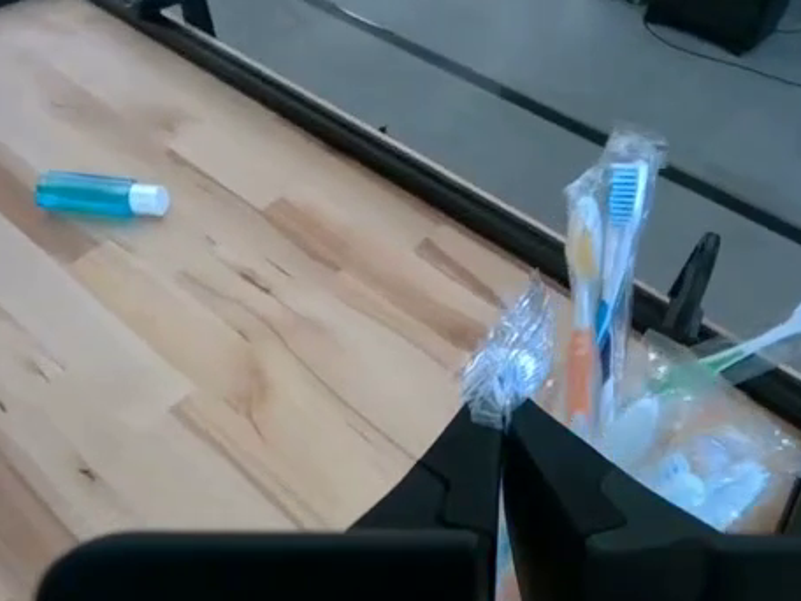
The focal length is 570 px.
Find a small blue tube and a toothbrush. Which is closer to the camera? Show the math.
Small blue tube: at (106, 195), depth: about 42.3 cm
Toothbrush: at (582, 243), depth: about 21.0 cm
Comparison: 21.0 < 42.3
Answer: toothbrush
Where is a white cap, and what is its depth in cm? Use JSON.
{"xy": [150, 201], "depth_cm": 42.6}
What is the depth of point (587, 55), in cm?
237.6
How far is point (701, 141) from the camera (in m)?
2.05
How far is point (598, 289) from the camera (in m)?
0.23
